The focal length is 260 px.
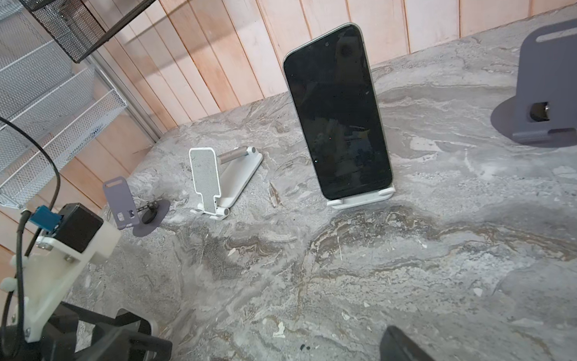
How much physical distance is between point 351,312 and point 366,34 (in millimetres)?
421

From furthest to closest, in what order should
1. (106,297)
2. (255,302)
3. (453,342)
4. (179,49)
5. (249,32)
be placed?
1. (179,49)
2. (249,32)
3. (106,297)
4. (255,302)
5. (453,342)

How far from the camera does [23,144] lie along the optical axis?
47.2cm

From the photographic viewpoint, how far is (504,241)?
8.77 inches

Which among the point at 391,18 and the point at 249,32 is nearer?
the point at 391,18

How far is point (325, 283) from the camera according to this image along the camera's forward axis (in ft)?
0.822

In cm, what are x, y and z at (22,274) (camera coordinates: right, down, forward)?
(-18.8, 6.2, 15.8)

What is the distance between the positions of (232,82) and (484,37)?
451mm

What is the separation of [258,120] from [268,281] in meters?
0.356

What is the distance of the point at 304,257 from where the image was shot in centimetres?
27.9

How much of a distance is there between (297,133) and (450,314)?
12.42 inches

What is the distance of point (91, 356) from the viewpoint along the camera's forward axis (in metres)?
0.063

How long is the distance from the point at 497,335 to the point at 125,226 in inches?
18.97

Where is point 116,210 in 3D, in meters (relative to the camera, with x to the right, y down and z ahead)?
(-0.300, 0.048, 0.417)

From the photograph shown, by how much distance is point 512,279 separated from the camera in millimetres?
204

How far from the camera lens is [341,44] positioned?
0.237 metres

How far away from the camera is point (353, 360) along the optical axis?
0.201 metres

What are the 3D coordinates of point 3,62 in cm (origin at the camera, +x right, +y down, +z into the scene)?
(-60.1, -23.5, 48.2)

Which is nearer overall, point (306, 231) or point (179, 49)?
point (306, 231)

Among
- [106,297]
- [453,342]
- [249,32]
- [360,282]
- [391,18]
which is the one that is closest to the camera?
[453,342]

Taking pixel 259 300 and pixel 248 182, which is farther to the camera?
pixel 248 182

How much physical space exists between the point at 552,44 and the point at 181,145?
636 millimetres

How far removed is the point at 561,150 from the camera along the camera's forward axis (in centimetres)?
25.6
